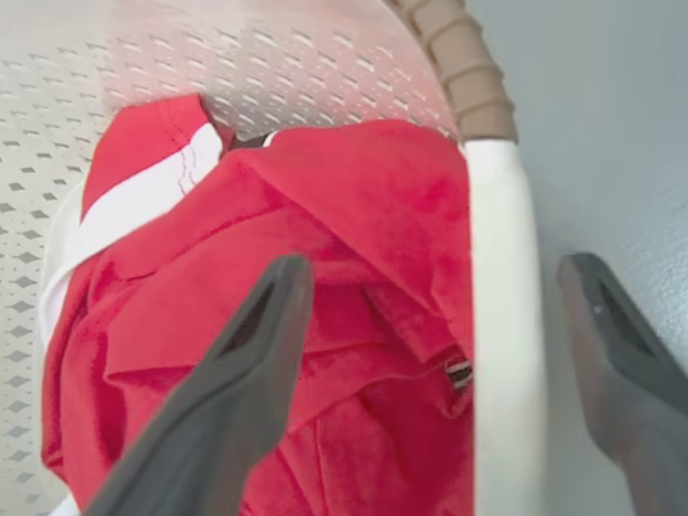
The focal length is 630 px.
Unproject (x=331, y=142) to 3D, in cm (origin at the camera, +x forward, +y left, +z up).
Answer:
(18.4, 0.3, 3.4)

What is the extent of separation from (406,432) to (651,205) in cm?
10.9

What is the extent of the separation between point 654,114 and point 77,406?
21.0cm

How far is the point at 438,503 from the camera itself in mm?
196

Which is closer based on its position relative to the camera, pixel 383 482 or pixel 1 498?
pixel 383 482

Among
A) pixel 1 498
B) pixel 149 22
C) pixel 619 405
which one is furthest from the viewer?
pixel 1 498

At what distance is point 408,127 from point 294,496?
0.12 metres

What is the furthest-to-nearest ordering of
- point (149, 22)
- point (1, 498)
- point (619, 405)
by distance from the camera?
point (1, 498), point (149, 22), point (619, 405)

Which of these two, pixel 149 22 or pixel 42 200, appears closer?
pixel 149 22

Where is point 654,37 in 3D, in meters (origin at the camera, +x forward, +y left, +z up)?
(0.205, -0.108, 0.077)

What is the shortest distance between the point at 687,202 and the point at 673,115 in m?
0.03

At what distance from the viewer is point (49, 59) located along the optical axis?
8.32 inches

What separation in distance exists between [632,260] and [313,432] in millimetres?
117

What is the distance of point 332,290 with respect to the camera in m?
0.19

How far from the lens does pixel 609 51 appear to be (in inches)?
8.30

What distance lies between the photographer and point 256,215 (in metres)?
0.19

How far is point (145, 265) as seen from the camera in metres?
0.21

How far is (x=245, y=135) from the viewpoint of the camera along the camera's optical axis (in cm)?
23.3

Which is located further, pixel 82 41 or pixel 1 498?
pixel 1 498

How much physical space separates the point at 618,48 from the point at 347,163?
11.1 cm

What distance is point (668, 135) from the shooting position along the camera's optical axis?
20.0cm

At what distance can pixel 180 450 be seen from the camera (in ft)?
0.25

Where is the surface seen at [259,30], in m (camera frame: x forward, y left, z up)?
(0.173, 0.023, 0.063)
